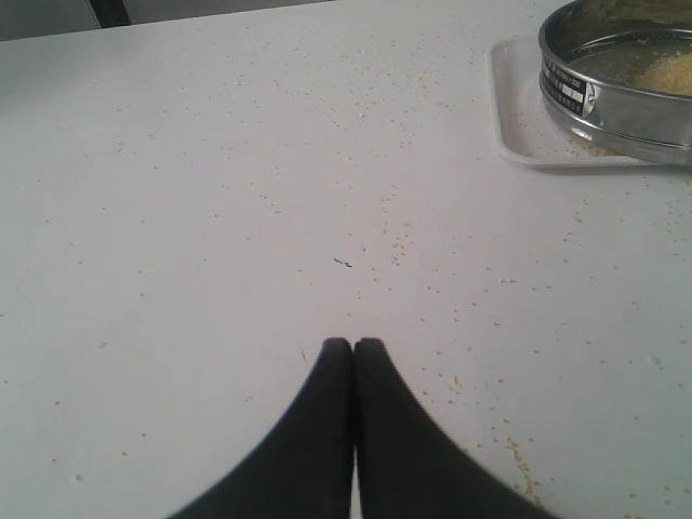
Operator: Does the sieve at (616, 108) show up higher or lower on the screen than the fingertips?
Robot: higher
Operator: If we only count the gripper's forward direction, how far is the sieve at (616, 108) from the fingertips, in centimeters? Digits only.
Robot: 24.8
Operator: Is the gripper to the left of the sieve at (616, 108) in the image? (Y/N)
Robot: Y
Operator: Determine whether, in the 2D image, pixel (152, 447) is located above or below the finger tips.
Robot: below
